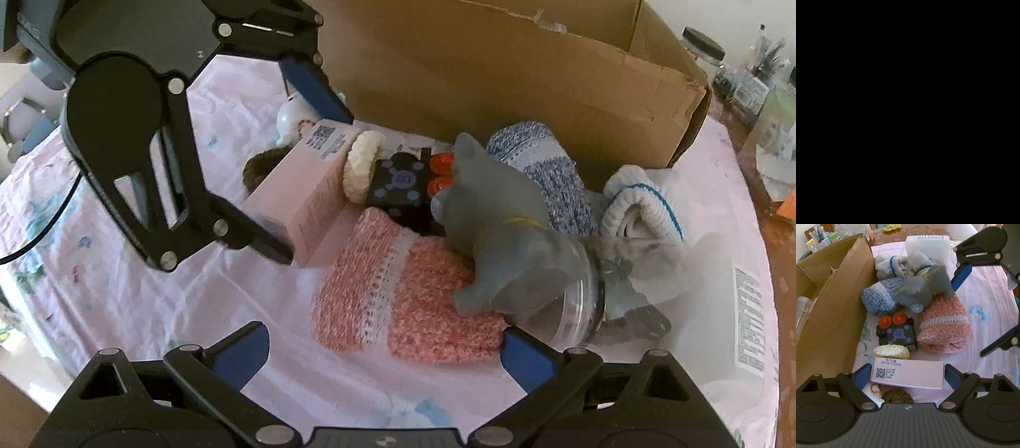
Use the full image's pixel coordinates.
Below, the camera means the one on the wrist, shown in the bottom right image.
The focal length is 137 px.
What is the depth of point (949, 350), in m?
0.16
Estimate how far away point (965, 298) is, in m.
0.21
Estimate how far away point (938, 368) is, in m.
0.14
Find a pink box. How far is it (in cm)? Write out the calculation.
Pixel: (908, 373)
Edge pixels: (906, 387), (908, 359)
Size in pixels = √((908 - 906)² + (387 - 359)²) = 28 px
True size ≈ 3.0 cm
Distance from the camera = focal length · true size / size in pixels = 137 · 3.0 / 28 = 14.7 cm
